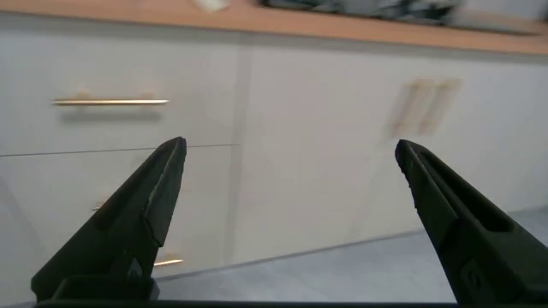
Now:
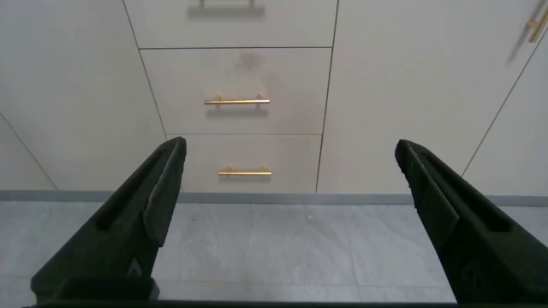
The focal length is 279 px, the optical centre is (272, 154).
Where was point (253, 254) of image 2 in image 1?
out of view
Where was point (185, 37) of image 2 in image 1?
[66, 158]
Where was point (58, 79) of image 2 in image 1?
out of view
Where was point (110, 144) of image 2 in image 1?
out of view
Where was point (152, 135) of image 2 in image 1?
[20, 260]
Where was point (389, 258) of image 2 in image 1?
out of view
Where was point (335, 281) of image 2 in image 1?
out of view
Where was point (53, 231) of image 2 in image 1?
out of view
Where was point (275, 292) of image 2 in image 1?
out of view
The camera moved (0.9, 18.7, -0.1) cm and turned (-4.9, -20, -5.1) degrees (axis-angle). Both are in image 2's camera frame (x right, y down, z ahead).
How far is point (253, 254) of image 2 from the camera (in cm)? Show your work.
In image 1: out of view, so can't triangulate
Depth by eye ≈ 81.8 cm
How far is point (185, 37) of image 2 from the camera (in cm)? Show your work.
In image 1: (66, 158)
Lens distortion: small
With the camera's turn undone = (66, 158) rotated by (4.9, 20, 5.1) degrees = (190, 124)
Parallax in y = 124 - 37 = 87 px
Pixels from centre = 124 - 154 = -30 px
Depth = (focal length · move down - pixels from centre · move ahead) / parallax = (279 · 18.7 - (-30) · (-0.1)) / 87 = (5217.3 - 3) / 87 = 5214.3 / 87 = 59.9 cm
